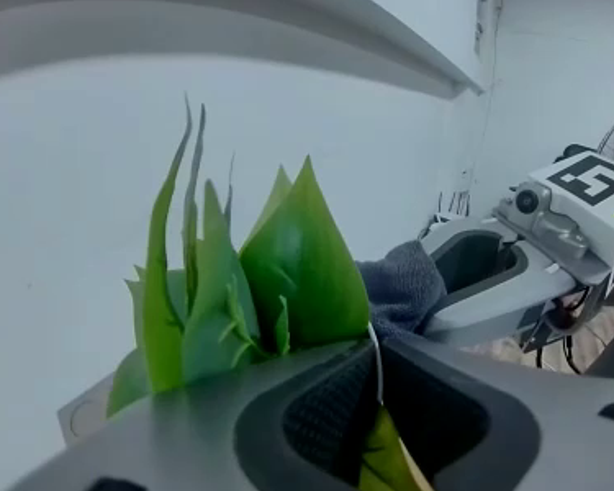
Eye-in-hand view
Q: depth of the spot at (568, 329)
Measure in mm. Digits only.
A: 105
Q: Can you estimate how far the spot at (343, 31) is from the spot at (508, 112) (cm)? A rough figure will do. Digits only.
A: 206
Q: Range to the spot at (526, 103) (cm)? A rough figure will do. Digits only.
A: 138
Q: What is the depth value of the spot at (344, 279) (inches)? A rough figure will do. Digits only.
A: 4
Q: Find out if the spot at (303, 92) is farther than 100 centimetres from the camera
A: No
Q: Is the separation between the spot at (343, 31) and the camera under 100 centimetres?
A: Yes
